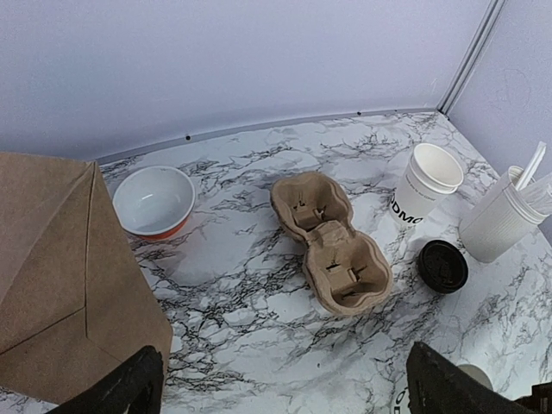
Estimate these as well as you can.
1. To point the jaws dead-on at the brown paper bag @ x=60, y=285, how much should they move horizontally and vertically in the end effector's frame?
Left by 11.0 centimeters / up by 0.7 centimeters
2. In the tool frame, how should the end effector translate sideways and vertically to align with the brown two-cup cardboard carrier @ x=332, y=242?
Right by 6.3 centimeters / down by 10.0 centimeters
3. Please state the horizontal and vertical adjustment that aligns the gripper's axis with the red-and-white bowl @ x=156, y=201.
Left by 18.5 centimeters / down by 6.5 centimeters
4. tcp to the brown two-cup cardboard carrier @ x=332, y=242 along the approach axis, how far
25.5 centimeters
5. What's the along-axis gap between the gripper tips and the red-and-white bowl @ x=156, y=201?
30.9 centimeters
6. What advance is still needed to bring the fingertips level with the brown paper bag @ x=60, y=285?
2.4 centimeters
